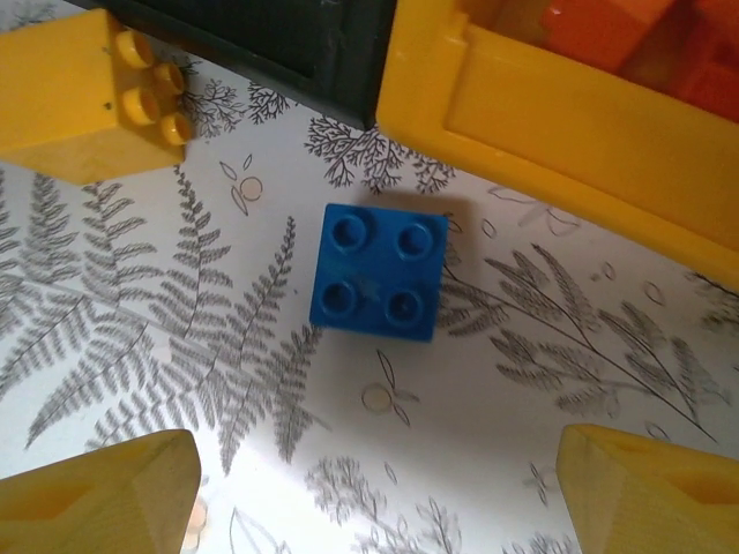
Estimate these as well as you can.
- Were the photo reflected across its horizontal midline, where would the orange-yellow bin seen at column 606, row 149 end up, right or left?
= right
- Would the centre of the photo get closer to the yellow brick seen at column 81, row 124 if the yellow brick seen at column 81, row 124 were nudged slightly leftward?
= no
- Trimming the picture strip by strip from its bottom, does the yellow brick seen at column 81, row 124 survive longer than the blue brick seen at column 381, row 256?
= yes
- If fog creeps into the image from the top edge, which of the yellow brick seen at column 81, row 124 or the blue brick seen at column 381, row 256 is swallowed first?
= the yellow brick
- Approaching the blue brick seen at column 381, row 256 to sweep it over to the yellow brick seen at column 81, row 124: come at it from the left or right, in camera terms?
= right
